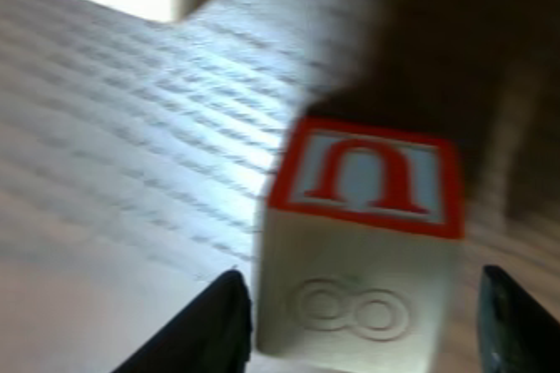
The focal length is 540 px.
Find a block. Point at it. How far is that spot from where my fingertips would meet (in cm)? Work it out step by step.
Where the fingertips would meet: at (351, 316), depth ≈ 9.5 cm
Block: at (363, 229), depth ≈ 7.5 cm
Forward = object depth − fingertip depth = 7.5 − 9.5 = -2.0 cm
Right of the fingertips ≈ 0.2 cm
Down from the fingertips ≈ -1.9 cm
Straight-line distance = √(forward² + right² + down²) = √((-2.0)² + 0.2² + (-1.9)²) = 2.8 cm
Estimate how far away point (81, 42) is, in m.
0.102
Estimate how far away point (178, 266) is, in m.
0.124
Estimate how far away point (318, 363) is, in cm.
8.7
